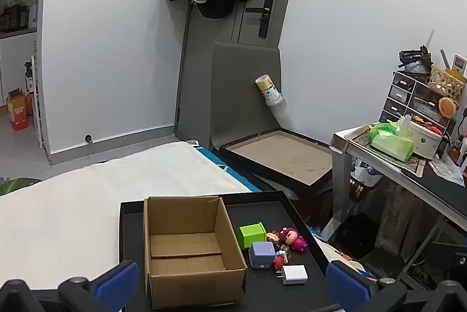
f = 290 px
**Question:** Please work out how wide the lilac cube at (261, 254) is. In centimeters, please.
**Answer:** 5.4 cm

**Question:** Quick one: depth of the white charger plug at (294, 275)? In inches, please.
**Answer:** 22.1 in

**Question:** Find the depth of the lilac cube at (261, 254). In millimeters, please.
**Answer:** 563 mm

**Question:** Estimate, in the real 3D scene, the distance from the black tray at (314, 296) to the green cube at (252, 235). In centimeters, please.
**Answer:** 18.3 cm

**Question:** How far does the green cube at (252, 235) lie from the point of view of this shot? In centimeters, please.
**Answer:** 60.0 cm

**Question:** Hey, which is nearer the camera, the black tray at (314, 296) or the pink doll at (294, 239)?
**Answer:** the black tray

